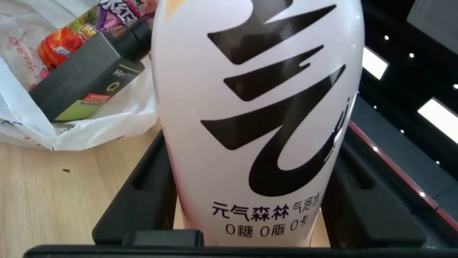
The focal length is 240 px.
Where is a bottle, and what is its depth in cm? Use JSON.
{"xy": [258, 58], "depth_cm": 5.4}
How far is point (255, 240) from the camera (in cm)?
8.1
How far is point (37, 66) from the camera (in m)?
0.283
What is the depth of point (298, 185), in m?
0.072
